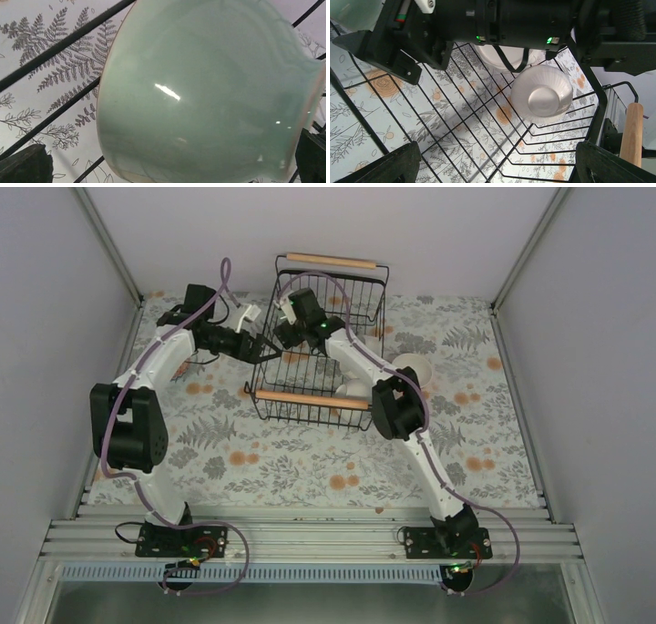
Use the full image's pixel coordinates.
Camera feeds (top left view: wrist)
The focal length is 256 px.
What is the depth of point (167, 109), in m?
0.087
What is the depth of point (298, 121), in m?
0.091
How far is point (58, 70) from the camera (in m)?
0.197
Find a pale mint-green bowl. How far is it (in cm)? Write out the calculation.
Location: (206, 83)
Endpoints: (111, 48), (303, 127)
Apparent span = sqrt((303 - 111)^2 + (127 - 48)^2) = 208 px
Physical span ≈ 7.4 cm
Distance = focal length * physical span / apparent span = 256 * 7.4 / 208 = 9.1 cm
